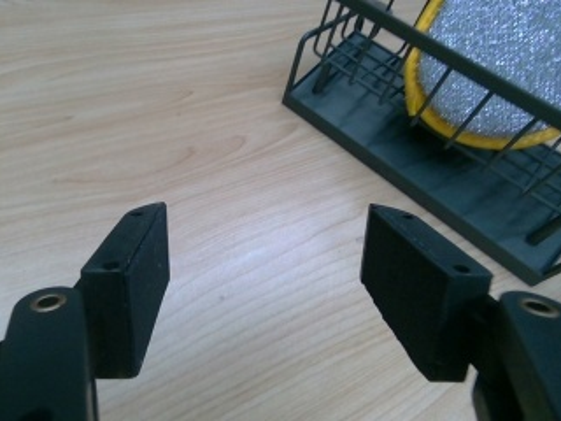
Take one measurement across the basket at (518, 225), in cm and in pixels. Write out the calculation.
Actual size ~ 9.9 cm
Edge pixels: (411, 198), (499, 78)
Size in pixels = sqrt((499 - 411)**2 + (198 - 78)**2) = 149 px
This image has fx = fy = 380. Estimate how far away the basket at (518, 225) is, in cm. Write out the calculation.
Depth = focal length * actual size / size in pixels = 380 * 9.9 / 149 = 25.2 cm
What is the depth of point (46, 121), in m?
0.279
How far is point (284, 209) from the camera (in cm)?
26.6
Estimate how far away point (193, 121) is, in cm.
30.2
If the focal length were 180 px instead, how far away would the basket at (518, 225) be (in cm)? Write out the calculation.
Depth = focal length * actual size / size in pixels = 180 * 9.9 / 149 = 12.0 cm
